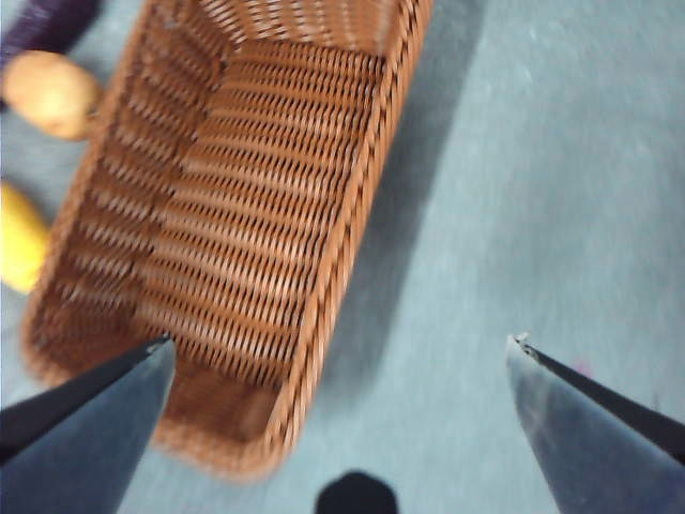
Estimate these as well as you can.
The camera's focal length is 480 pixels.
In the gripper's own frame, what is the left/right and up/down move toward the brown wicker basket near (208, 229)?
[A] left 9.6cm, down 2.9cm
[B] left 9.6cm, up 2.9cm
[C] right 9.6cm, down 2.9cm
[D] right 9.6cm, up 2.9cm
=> A
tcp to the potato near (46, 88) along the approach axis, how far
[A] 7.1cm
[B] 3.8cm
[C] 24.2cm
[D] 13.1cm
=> C
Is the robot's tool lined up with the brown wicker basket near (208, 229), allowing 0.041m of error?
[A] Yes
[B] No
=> B
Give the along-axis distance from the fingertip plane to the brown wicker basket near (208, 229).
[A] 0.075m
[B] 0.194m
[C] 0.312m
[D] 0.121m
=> B
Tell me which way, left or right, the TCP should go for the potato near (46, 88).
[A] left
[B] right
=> A
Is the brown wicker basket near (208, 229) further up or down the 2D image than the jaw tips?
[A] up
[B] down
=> A
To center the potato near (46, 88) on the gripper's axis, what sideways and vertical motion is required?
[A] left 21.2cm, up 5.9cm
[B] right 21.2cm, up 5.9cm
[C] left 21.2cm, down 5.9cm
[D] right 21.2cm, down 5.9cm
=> A
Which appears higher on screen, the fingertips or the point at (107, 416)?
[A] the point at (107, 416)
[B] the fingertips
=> B
